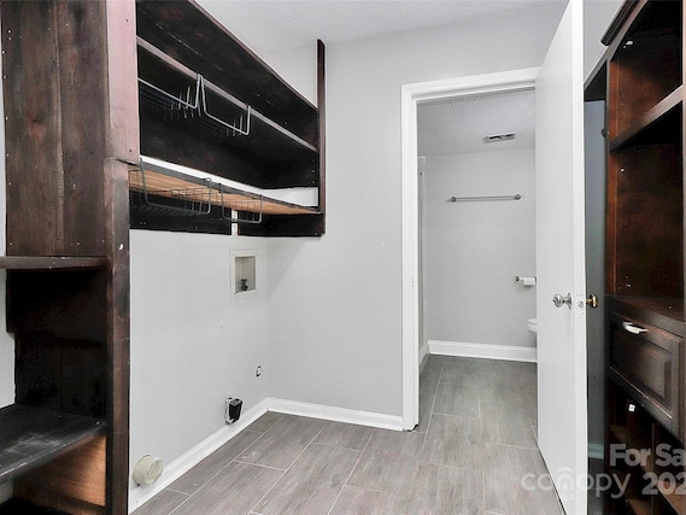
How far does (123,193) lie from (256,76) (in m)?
1.39

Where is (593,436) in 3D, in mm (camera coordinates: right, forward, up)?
(1236, 1723, -879)

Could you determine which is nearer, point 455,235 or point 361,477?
point 361,477

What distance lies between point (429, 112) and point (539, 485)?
2609 millimetres

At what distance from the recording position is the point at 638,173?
1.31 metres

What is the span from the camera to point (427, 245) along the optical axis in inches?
162

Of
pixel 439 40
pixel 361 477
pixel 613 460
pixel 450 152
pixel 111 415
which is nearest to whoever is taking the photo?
pixel 111 415

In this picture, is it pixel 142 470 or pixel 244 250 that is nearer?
pixel 142 470

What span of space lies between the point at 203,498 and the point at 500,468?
1.46m

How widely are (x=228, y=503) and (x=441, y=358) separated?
2.74m

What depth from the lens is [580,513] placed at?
129 centimetres

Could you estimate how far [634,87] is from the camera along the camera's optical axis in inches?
52.1

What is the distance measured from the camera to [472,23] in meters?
2.06

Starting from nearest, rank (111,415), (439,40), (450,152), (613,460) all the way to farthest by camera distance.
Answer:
(111,415) < (613,460) < (439,40) < (450,152)

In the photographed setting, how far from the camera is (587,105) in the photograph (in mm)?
1708

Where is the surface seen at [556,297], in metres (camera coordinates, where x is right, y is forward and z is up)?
(0.90, 1.47, -0.17)

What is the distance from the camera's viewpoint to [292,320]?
8.16ft

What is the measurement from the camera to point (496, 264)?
387 centimetres

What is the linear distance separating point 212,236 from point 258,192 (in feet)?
1.74

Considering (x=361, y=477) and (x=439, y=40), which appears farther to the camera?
(x=439, y=40)

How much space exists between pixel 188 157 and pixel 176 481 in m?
1.59

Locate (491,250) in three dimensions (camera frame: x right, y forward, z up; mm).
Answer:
(1643, 3888, 80)

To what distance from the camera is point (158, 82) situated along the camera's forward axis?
4.63 ft
